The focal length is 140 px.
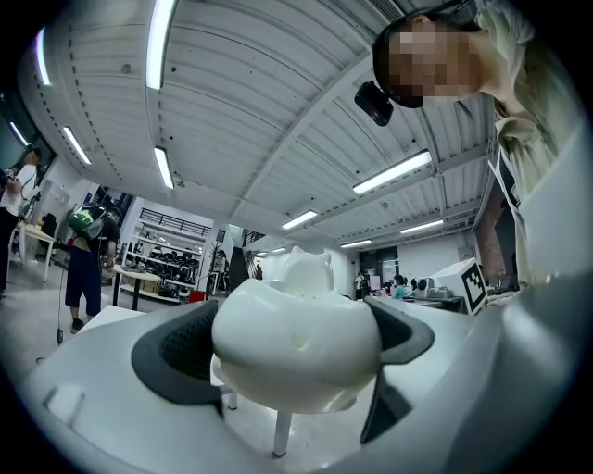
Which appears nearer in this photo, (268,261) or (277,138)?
(277,138)

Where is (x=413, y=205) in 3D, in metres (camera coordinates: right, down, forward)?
(3.068, -0.756, 2.964)

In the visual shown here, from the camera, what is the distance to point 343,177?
238.6 cm

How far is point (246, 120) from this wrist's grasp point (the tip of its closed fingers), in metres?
2.135

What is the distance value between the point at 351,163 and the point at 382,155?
50.5 centimetres

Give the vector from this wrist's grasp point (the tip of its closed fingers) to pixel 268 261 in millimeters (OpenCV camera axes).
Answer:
(-1160, 1073, 5684)

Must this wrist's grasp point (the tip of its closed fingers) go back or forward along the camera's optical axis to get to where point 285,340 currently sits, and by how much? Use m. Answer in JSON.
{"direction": "back", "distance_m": 0.054}

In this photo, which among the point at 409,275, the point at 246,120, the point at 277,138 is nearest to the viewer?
the point at 246,120

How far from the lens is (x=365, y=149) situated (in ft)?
5.803

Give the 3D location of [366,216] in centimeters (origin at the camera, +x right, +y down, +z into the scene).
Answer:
(198.7, -52.9, 365.7)

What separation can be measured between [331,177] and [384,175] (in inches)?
37.81

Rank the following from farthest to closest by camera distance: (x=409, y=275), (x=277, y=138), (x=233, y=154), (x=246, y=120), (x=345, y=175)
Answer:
(x=409, y=275), (x=345, y=175), (x=233, y=154), (x=277, y=138), (x=246, y=120)

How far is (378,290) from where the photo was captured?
2750 millimetres

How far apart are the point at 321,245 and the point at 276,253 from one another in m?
1.941

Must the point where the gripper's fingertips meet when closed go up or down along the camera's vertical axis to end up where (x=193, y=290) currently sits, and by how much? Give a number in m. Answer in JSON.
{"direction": "down", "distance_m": 1.310}

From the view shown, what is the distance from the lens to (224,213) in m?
4.096

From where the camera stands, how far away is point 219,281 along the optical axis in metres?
4.113

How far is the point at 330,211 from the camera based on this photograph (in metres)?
3.616

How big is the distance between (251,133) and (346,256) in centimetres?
514.3

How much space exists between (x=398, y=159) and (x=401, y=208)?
71.79 inches

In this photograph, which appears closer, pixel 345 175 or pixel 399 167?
pixel 399 167

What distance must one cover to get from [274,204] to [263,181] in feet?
2.792

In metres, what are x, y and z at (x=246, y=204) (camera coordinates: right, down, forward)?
(-1.275, -0.814, 3.522)

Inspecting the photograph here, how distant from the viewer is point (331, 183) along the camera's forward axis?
259.8cm

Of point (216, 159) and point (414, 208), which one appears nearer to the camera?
point (216, 159)

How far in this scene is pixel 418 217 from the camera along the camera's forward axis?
340.2 centimetres

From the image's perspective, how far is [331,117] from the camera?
53.90 inches
